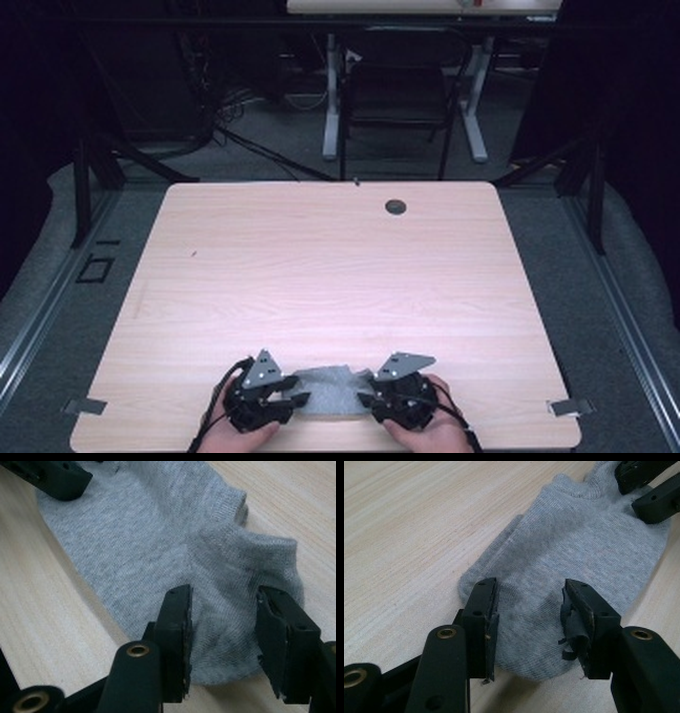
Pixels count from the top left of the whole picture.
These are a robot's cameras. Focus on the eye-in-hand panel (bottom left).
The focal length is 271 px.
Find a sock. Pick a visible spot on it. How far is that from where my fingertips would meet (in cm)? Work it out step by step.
Where the fingertips would meet: pixel (223, 607), depth: about 11.2 cm
Sock: pixel (138, 536), depth: about 11.9 cm
Forward = object depth - fingertip depth = 11.9 - 11.2 = 0.7 cm
Right of the fingertips: about -3.7 cm
Down from the fingertips: about -3.1 cm
Total distance = sqrt(forward^2 + right^2 + down^2) = sqrt(0.7^2 + (-3.7)^2 + (-3.1)^2) = 4.9 cm
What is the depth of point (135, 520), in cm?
12.5
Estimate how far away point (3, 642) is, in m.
0.124
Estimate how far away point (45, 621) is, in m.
0.127
